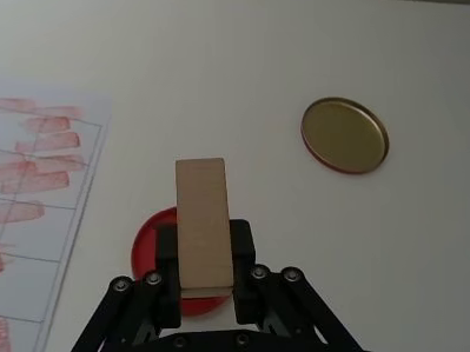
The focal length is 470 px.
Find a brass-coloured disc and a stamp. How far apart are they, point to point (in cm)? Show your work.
Brass-coloured disc: at (346, 137), depth ≈ 34.4 cm
Stamp: at (200, 221), depth ≈ 16.3 cm
Difference in the image plane ≈ 11.3 cm
Depth difference = 34.4 − 16.3 = 18.1 cm
Distance = √(difference in the image plane² + depth difference²) = √(11.3² + 18.1²) = 21.3 cm
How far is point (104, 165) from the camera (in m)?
0.306
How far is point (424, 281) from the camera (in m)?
0.293
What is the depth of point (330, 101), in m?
0.359
